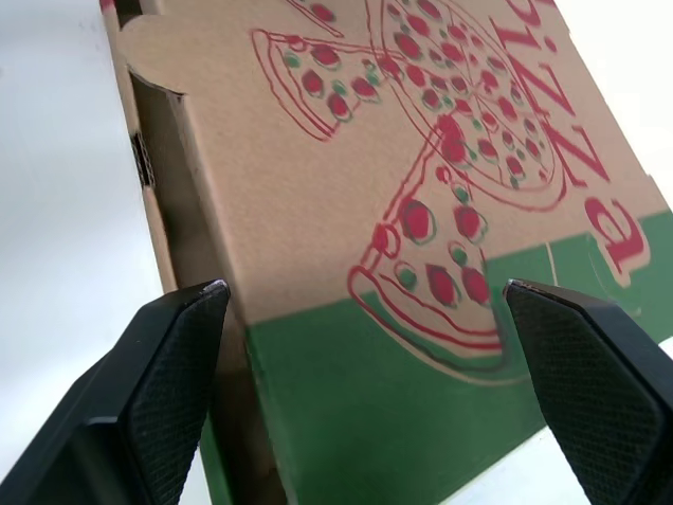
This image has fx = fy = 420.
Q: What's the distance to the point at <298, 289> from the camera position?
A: 8.8 centimeters
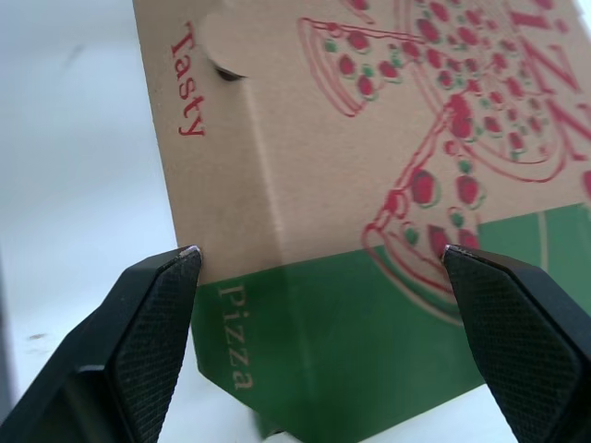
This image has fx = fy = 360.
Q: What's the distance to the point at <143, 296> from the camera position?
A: 6.7 centimeters
